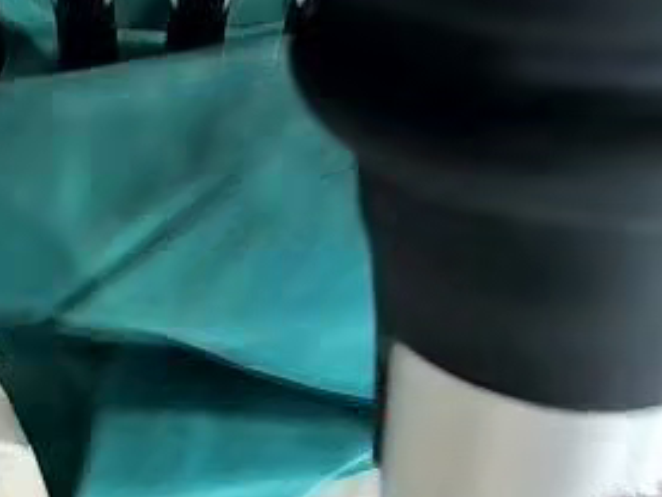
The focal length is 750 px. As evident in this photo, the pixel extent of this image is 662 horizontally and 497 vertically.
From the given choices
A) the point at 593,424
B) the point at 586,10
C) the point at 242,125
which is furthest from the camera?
the point at 242,125

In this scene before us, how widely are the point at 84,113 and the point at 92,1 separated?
0.068ft

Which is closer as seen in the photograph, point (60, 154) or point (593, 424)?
point (593, 424)

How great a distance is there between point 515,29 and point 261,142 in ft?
0.24

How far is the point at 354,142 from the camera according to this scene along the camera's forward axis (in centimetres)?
7.7

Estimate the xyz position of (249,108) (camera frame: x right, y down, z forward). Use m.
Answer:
(-0.015, -0.025, 0.133)

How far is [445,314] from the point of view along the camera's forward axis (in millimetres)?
88

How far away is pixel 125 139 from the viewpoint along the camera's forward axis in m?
0.14

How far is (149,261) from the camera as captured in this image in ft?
0.46

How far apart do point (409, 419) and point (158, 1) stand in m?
0.12

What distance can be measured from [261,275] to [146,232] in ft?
0.08

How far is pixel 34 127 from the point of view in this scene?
140 mm

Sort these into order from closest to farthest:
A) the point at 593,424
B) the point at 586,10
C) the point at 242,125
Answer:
the point at 586,10 → the point at 593,424 → the point at 242,125

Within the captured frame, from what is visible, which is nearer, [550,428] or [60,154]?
[550,428]

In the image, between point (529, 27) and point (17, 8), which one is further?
point (17, 8)

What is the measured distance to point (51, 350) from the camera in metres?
0.15

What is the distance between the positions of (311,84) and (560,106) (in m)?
0.02

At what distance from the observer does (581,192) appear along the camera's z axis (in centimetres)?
7.2

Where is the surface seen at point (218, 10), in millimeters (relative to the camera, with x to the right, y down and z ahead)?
(-21, -44, 138)

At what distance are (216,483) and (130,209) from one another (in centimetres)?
6.0

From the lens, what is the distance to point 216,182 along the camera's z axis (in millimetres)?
134

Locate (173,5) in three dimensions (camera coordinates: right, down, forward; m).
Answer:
(-0.030, -0.046, 0.138)

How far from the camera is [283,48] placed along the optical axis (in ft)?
0.44
